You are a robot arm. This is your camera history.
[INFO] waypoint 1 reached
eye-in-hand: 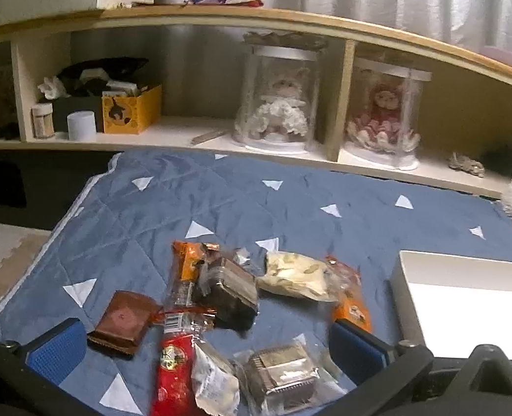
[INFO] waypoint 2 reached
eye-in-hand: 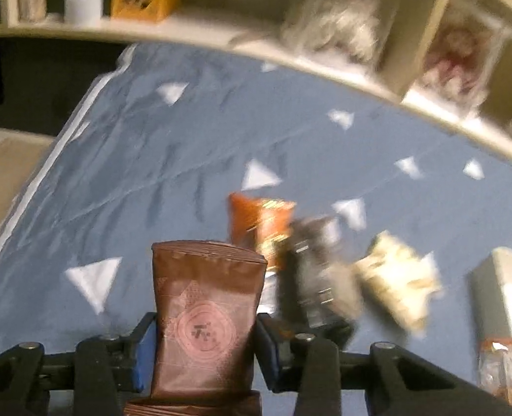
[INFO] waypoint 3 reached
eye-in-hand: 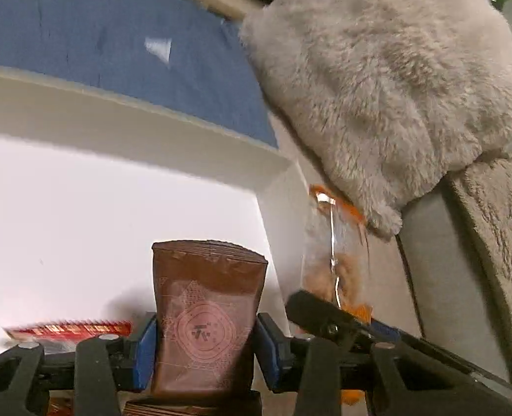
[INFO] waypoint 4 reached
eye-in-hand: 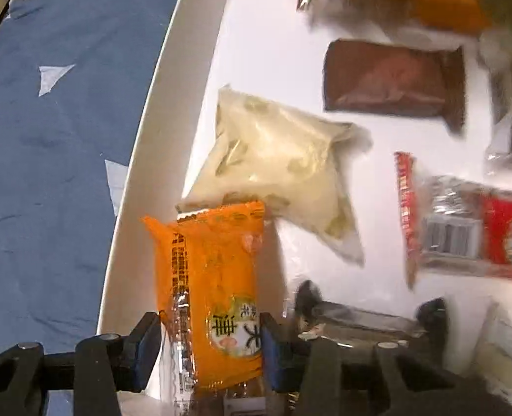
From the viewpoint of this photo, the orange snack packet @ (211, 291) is 5.3 inches away.
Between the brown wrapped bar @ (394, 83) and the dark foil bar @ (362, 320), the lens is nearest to the dark foil bar.
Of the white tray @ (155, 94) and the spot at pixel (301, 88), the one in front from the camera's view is the white tray @ (155, 94).
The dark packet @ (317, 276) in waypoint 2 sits 9.6 inches from the camera.
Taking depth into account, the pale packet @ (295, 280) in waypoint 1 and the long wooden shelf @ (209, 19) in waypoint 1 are 19.4 inches apart.
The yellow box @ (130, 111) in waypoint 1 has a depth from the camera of 30.4 inches.
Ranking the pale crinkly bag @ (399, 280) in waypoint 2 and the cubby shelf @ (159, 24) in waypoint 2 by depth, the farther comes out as the cubby shelf.
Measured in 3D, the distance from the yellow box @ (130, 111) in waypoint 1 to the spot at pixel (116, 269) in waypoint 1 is 18.9 inches.
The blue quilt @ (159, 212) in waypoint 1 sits 20.7 inches from the camera.
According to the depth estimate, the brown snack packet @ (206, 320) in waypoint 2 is 5.1 inches from the camera.
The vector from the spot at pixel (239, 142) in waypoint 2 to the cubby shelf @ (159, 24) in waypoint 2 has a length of 13.7 inches.
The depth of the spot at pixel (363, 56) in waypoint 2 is 22.3 inches.
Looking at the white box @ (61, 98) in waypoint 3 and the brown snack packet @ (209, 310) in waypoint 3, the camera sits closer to the brown snack packet.
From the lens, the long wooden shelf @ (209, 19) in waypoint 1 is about 24.2 inches away.
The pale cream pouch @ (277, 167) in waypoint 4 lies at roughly 6.8 inches from the camera.
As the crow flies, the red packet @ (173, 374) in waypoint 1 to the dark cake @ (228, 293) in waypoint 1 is 4.0 inches.
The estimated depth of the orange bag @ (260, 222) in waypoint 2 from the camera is 11.4 inches.
